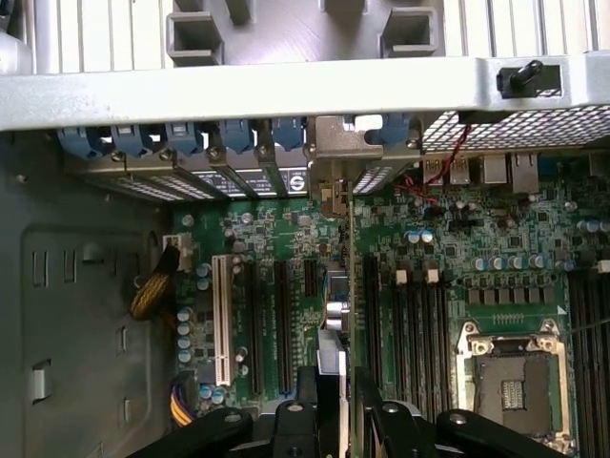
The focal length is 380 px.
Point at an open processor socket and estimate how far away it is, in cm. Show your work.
Pixel: (513, 382)
Edge pixels: (458, 388), (567, 385)
Apparent size = sqrt((567 - 458)^2 + (388 - 385)^2) = 109 px
Actual size: about 7.7 cm
Depth = focal length * actual size / apparent size = 380 * 7.7 / 109 = 26.8 cm
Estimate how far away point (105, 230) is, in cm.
19.1
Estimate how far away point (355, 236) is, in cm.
26.4
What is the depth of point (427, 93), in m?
0.114
